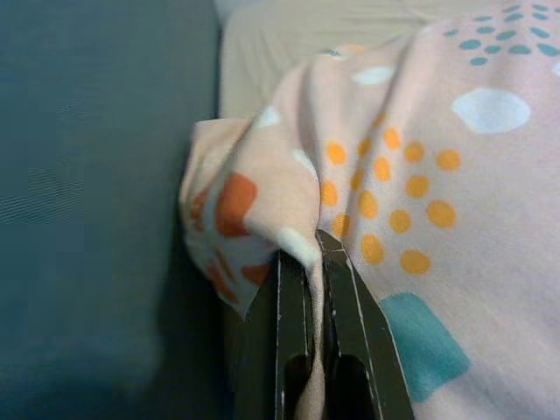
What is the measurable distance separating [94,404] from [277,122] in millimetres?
143

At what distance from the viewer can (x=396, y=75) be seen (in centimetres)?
13.2

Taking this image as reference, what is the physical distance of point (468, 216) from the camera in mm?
97

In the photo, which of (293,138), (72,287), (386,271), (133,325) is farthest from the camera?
(133,325)

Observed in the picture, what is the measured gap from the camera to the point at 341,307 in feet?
0.24

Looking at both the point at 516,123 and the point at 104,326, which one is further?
the point at 104,326

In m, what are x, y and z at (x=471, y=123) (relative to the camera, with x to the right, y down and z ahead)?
(0.060, -0.027, 0.113)

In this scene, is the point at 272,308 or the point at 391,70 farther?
the point at 391,70

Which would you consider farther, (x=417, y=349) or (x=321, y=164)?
(x=321, y=164)

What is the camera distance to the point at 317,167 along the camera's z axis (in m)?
0.12

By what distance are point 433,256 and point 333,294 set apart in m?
0.04

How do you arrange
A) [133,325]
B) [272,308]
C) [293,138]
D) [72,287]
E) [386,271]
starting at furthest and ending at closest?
[133,325] → [72,287] → [293,138] → [386,271] → [272,308]

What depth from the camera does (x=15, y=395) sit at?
0.12 meters

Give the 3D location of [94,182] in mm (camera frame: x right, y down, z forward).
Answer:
(-93, -13, 176)

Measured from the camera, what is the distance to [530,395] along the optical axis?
0.08 metres

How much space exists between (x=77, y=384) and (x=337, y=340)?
0.13m

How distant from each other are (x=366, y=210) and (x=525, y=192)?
42 mm

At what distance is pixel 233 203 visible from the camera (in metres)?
0.10

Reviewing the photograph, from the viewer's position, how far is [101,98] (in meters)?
0.20

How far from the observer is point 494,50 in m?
0.13

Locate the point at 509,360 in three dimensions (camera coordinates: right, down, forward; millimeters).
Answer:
(51, 34, 79)

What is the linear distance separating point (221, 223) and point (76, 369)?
4.04 inches

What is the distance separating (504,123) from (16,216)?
0.557 ft
